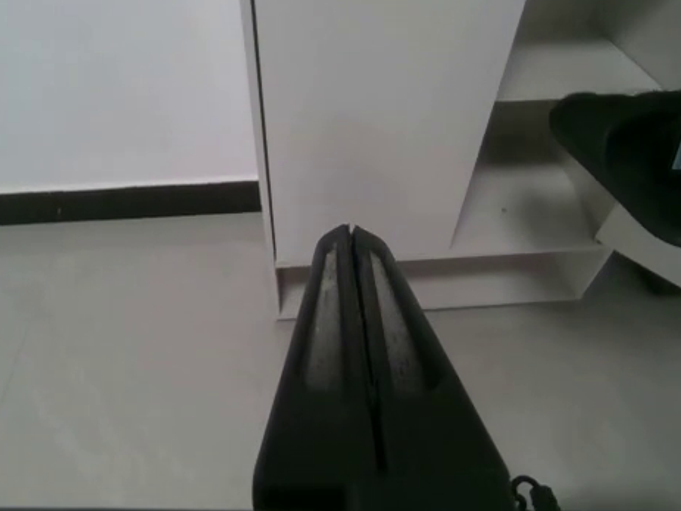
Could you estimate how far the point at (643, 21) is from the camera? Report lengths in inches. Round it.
It's 22 inches away.
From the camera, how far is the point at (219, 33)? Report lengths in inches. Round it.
Depth: 24 inches.
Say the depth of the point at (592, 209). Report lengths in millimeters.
I'd say 655 millimeters.
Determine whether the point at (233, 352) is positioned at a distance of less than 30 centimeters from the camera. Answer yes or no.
No.
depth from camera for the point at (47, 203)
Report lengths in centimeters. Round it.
About 73 centimeters.
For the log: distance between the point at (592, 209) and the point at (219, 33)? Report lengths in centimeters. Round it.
54 centimeters
